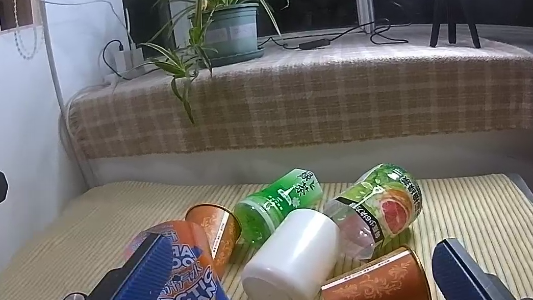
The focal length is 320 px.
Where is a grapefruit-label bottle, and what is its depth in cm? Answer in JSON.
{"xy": [378, 206], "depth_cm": 32.5}
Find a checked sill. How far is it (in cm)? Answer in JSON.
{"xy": [297, 101], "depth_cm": 49.4}
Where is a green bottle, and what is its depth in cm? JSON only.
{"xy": [279, 203], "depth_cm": 38.5}
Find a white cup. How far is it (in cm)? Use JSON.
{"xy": [292, 262], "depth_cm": 27.1}
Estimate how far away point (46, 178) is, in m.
0.512
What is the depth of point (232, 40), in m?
0.595
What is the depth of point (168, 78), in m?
0.563
